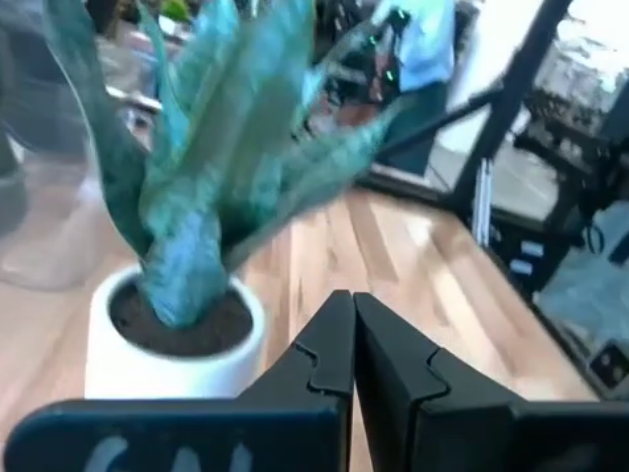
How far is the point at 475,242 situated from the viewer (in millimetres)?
709

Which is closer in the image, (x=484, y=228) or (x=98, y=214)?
(x=98, y=214)

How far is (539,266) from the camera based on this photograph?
2.888 feet

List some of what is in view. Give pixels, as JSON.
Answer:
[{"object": "potted plant", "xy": [180, 209]}]

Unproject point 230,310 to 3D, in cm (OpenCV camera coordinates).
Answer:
(-5.1, 4.5, 26.0)

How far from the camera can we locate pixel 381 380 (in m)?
0.077

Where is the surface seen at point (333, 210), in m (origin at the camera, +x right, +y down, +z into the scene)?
(0.029, -0.038, 0.647)

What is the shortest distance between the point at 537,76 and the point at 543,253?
35.8cm

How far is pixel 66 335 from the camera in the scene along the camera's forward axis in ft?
1.000

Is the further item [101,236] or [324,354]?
[101,236]

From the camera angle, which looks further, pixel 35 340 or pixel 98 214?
pixel 98 214

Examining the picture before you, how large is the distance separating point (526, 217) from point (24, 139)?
0.865 m

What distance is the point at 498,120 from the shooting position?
74.3cm

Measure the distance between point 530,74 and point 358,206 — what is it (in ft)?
1.189

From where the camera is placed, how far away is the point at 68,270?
1.195ft

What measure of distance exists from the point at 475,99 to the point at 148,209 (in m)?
0.670

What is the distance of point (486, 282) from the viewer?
23.11 inches

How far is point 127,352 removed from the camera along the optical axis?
8.26 inches
